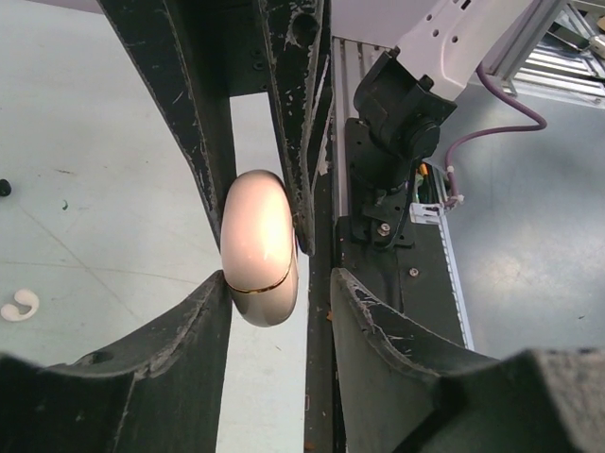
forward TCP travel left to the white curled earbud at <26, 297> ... 0.088 meters
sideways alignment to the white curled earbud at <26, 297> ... 0.212 meters to the left
